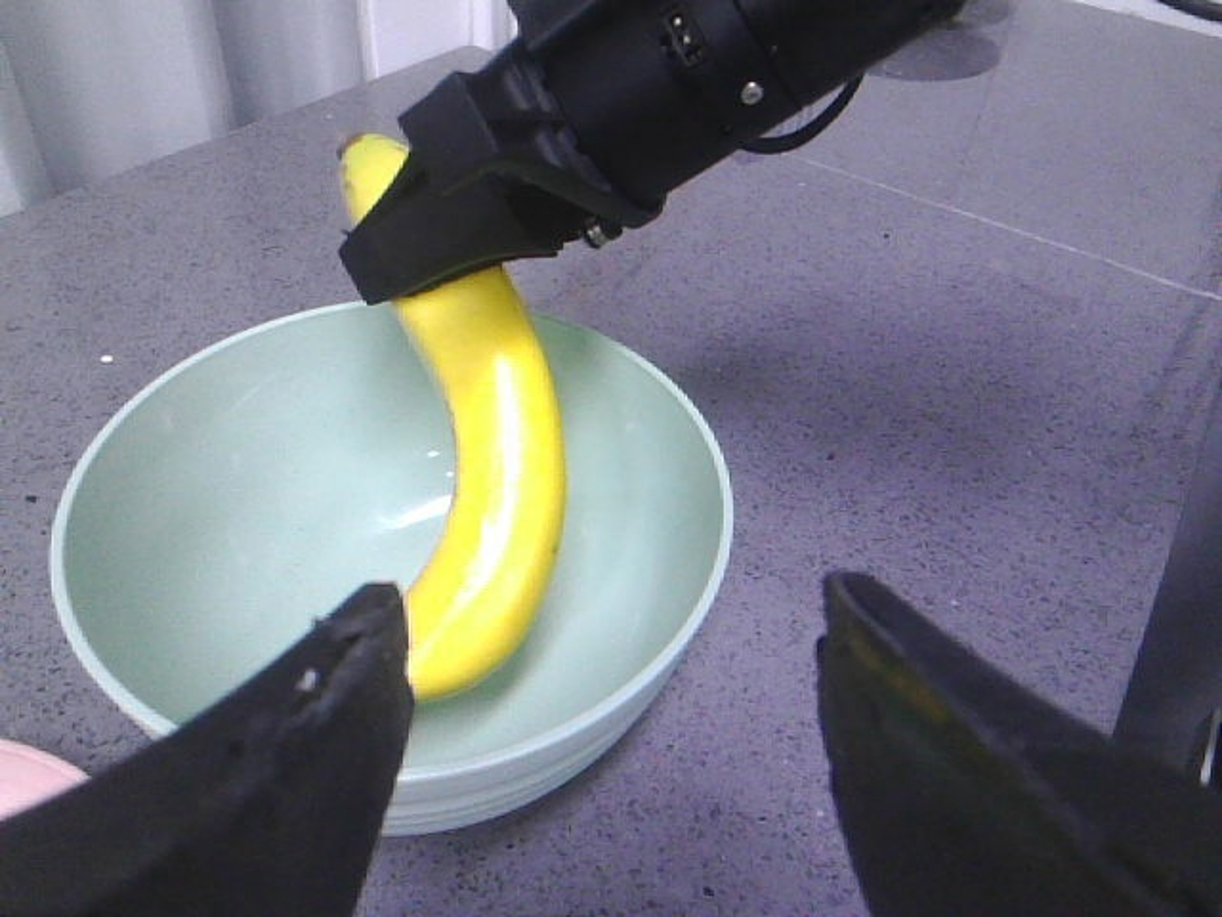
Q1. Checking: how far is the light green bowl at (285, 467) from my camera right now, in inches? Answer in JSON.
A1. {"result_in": 13.8}

